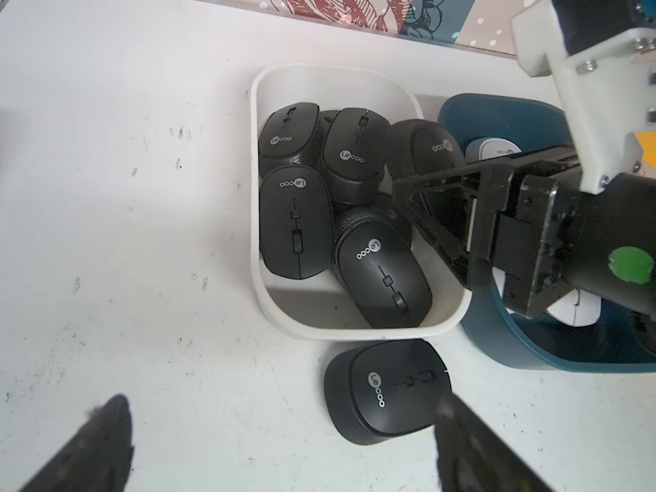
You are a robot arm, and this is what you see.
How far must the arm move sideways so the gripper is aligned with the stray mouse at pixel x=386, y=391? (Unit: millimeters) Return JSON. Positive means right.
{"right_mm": 73}
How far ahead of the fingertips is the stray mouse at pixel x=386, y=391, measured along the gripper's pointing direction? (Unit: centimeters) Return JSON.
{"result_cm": 10.8}
